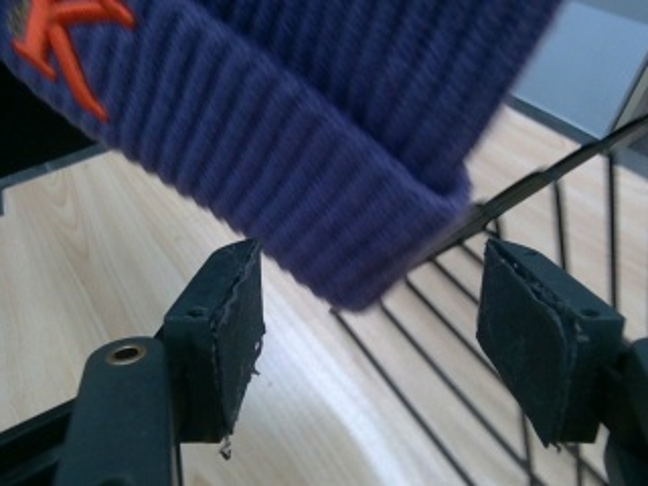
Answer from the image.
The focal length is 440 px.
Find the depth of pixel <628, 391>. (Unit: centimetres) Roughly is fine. ~6cm
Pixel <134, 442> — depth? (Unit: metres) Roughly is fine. ~0.05m
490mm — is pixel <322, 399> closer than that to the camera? yes
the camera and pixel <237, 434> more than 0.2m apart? yes
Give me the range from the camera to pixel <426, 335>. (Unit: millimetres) ~312mm
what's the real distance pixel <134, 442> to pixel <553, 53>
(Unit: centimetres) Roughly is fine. ~158cm
